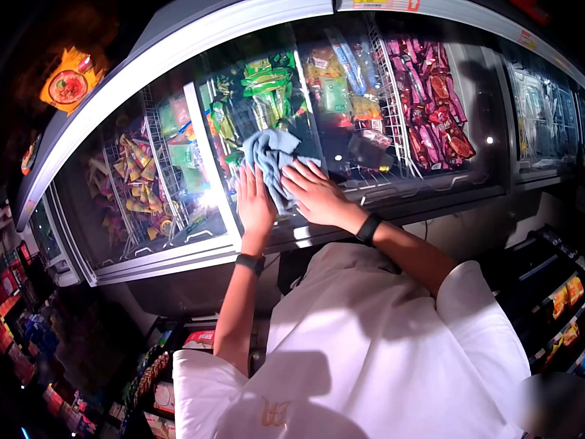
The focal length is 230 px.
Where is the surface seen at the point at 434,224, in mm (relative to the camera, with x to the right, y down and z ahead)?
(954, 22, 1300)

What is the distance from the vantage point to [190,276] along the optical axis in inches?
80.52

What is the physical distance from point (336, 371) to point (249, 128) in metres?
0.655

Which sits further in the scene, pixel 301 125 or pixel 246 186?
pixel 301 125

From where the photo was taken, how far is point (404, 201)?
0.569 m

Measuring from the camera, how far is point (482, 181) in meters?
0.523

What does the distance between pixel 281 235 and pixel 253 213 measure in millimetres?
105

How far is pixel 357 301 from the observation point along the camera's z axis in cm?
32.0

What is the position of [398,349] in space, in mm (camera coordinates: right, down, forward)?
(128, 157, 217)

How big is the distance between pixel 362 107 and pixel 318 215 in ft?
1.529

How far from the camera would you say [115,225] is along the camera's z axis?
2.869ft

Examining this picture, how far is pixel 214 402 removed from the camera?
0.195 m

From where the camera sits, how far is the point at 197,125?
0.483 m

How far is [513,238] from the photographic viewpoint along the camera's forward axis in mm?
1328

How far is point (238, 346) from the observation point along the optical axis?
367mm

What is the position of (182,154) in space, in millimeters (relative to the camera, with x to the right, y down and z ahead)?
(-375, -228, 683)

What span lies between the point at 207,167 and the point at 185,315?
192.9 cm

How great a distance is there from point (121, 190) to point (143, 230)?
214 millimetres

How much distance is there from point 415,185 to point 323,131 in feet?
1.112
